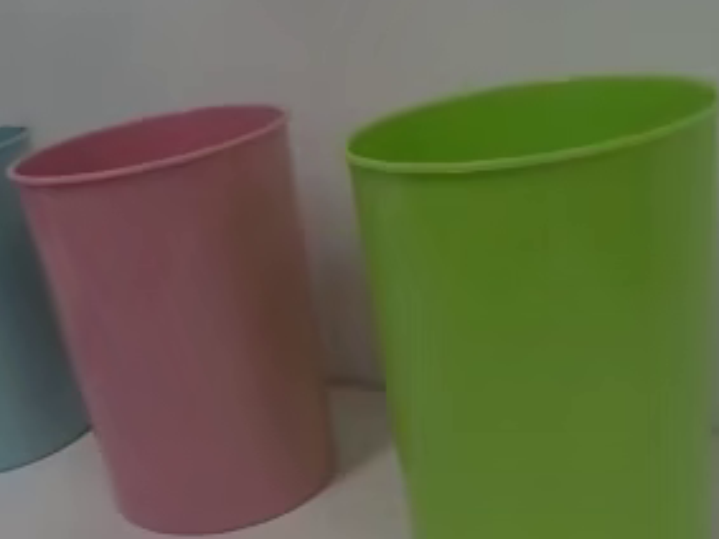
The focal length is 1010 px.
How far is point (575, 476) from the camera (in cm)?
42.1
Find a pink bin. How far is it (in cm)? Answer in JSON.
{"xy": [181, 286], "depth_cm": 50.7}
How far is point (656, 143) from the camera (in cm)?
35.3
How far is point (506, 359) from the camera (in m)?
0.398
